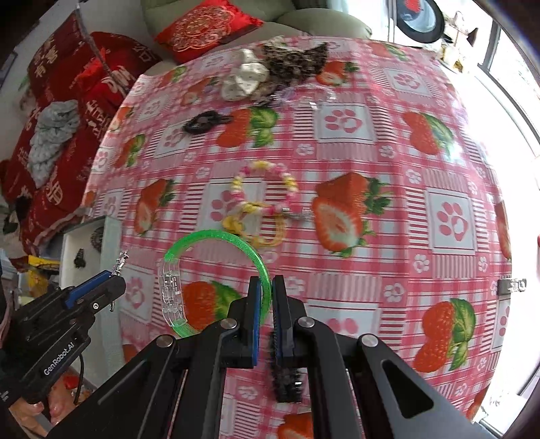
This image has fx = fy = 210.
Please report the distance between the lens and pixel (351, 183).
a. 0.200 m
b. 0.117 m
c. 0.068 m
a.
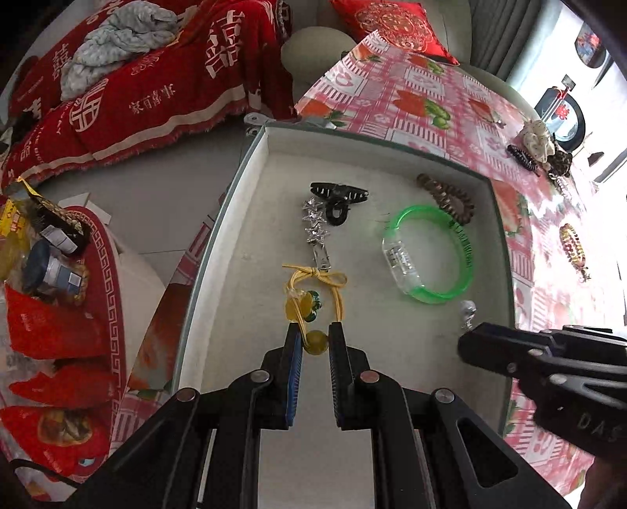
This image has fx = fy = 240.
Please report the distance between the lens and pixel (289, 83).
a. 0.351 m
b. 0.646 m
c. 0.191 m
b.
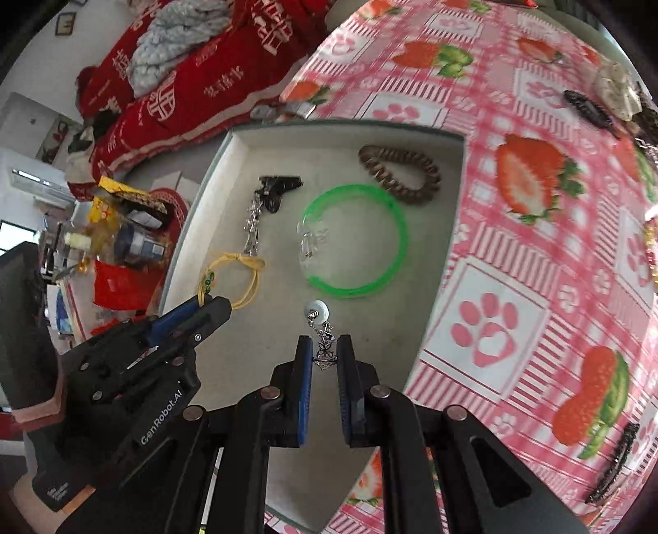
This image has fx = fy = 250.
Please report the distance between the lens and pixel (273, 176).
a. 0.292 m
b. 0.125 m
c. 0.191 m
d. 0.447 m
c.
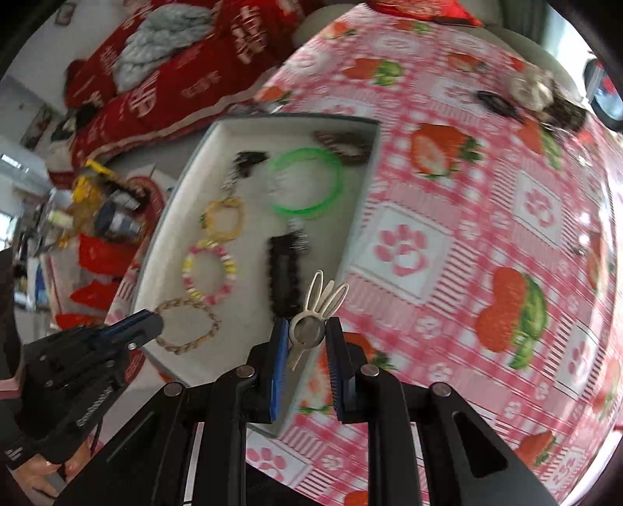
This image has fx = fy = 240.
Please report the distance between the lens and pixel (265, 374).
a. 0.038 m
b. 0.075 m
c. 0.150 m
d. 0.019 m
b.
